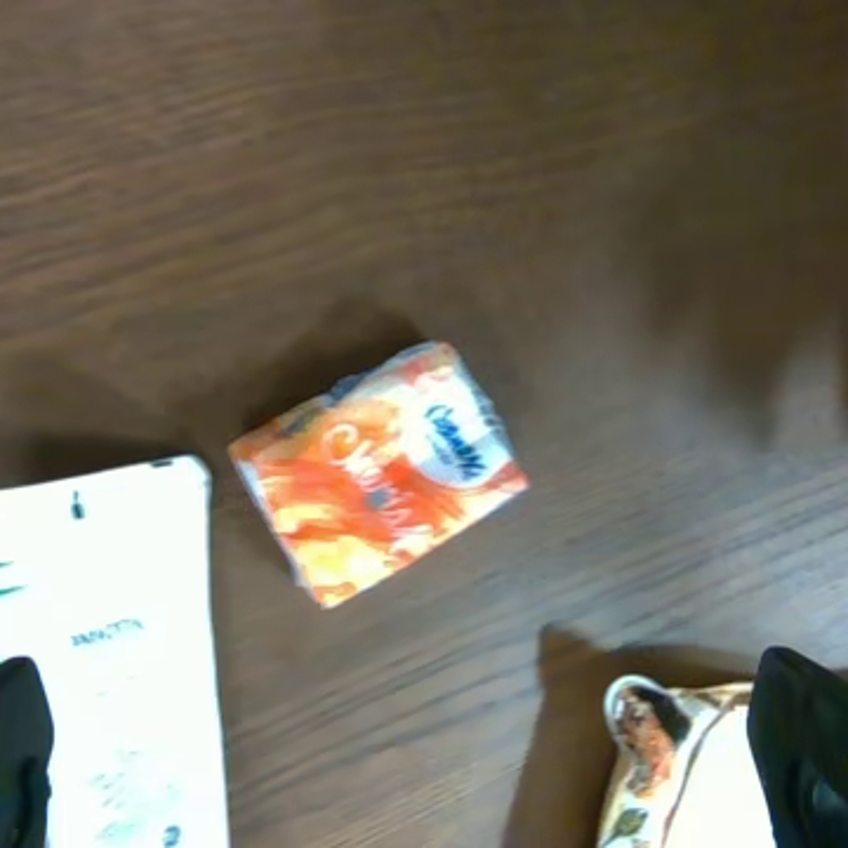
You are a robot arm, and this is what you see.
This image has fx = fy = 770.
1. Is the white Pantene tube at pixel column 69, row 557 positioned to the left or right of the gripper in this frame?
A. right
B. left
B
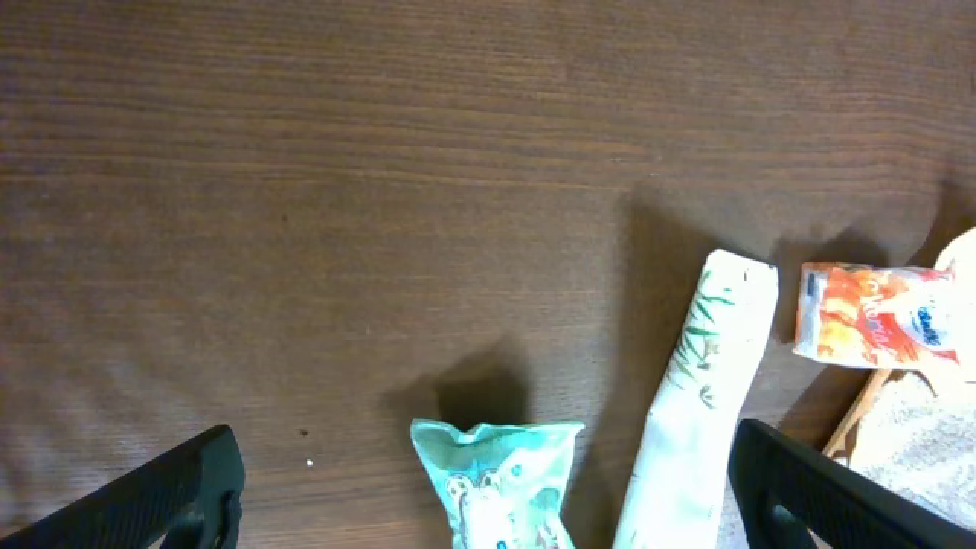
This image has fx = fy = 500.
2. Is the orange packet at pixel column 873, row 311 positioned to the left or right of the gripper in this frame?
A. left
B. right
B
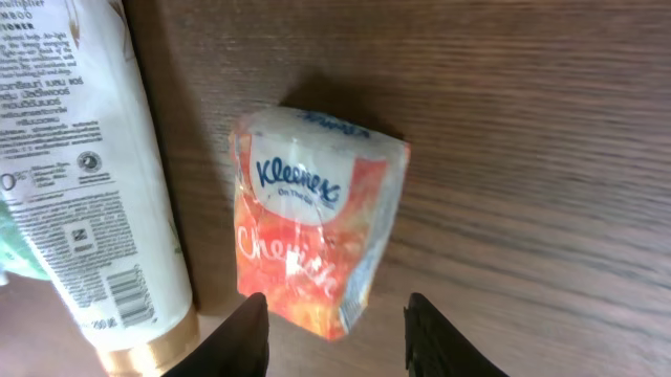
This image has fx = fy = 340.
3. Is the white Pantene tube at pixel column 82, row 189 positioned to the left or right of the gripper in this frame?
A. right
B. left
B
